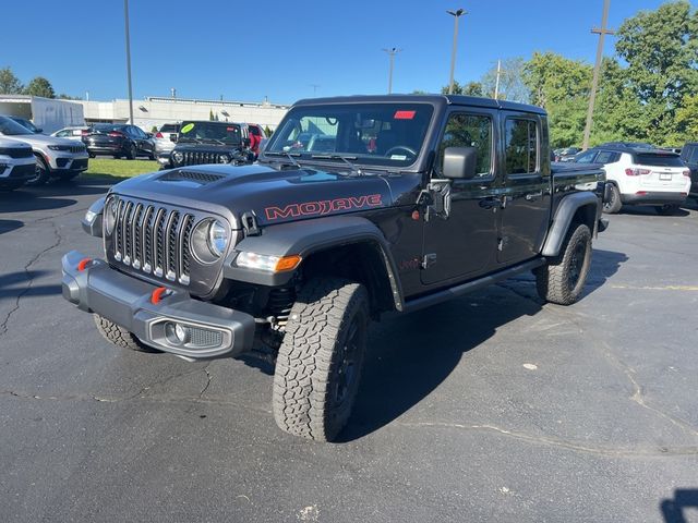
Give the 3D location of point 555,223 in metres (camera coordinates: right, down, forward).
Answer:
(2.02, -0.37, 5.32)

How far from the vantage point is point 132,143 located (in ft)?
78.4

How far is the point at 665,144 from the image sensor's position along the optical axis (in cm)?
3662

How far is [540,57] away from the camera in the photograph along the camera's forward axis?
5322cm

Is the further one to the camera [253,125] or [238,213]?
[253,125]

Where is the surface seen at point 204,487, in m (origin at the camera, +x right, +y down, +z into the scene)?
(-0.70, 1.09, 2.63)

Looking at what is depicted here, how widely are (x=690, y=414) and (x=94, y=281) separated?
3.83m

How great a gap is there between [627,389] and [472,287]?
131 centimetres

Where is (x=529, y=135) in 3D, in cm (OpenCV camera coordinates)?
(163, -113, 490)

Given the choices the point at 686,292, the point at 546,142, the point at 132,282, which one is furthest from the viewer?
the point at 686,292

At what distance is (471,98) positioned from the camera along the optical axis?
4137mm

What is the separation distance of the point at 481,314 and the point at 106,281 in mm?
3654

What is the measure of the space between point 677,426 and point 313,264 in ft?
8.21

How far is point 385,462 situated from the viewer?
291 cm

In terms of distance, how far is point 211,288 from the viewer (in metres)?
2.80

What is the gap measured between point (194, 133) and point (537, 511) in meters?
13.2

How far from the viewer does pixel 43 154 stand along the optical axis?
1248cm

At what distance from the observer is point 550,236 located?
209 inches

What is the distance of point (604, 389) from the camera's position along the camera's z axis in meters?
3.90

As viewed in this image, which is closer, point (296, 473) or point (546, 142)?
point (296, 473)

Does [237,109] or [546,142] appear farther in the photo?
[237,109]

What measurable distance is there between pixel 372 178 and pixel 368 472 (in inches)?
68.1

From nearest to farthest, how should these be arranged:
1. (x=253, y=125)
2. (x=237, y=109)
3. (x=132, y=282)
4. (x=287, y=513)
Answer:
1. (x=287, y=513)
2. (x=132, y=282)
3. (x=253, y=125)
4. (x=237, y=109)
